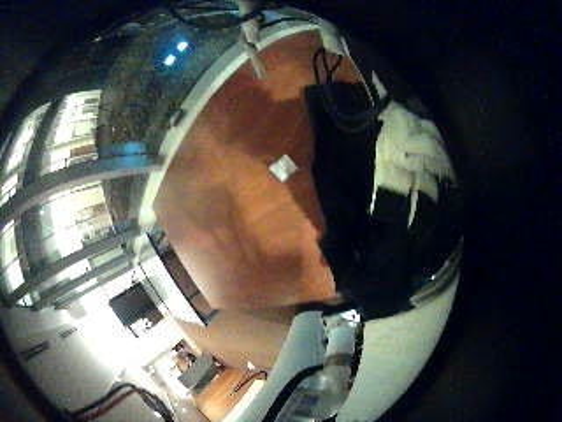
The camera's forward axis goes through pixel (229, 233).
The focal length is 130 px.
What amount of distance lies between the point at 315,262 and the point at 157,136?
108.0cm

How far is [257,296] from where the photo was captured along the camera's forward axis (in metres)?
0.401

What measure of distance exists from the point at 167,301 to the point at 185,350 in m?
6.789

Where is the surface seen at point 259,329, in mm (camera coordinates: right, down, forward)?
(456, 1429, 1667)

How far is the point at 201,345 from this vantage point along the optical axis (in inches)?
157.75

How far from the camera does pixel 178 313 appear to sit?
1.119 meters

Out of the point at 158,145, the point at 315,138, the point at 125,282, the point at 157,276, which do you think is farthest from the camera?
the point at 125,282

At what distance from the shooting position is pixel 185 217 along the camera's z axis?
0.472 metres

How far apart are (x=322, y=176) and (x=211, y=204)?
11.30 inches

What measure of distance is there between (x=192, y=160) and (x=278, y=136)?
258 millimetres

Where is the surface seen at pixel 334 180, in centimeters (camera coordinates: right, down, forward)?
(18.9, -9.7, 18.3)

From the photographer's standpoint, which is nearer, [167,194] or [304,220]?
[304,220]

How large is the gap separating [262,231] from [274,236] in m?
0.032

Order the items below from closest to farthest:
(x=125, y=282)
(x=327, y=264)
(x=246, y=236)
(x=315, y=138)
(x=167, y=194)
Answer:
(x=315, y=138) < (x=327, y=264) < (x=246, y=236) < (x=167, y=194) < (x=125, y=282)

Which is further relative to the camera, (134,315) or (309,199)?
(134,315)

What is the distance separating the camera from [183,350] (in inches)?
199.54

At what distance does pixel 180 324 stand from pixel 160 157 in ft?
18.169

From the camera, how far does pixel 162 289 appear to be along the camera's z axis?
109.4cm

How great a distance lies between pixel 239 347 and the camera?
226.6cm

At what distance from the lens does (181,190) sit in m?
0.434

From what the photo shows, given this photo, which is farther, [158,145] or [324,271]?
[158,145]

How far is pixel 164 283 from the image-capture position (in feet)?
3.230

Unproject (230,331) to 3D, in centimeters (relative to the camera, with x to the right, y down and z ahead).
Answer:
(4.7, 186.8, 216.3)
